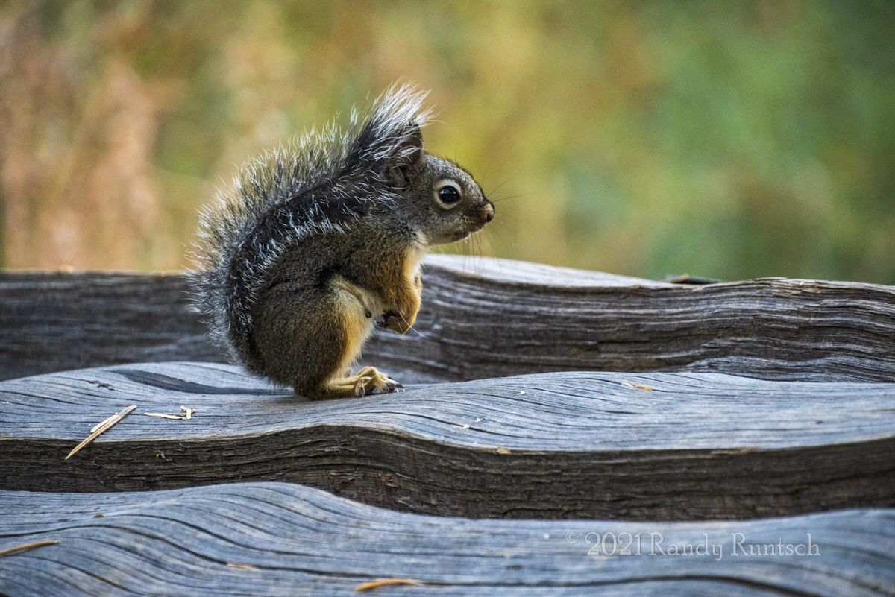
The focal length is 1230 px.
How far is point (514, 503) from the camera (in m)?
0.435
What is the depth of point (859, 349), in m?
0.517
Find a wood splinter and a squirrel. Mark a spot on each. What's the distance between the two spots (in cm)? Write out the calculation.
Wood splinter: at (102, 429), depth ≈ 50.9 cm
Squirrel: at (330, 246), depth ≈ 54.7 cm
Gap in the image plane ≈ 11.9 cm
Depth gap = 54.7 − 50.9 = 3.8 cm
Straight-line distance = √(gap in the image plane² + depth gap²) = √(11.9² + 3.8²) = 12.5 cm
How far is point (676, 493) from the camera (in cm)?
41.5
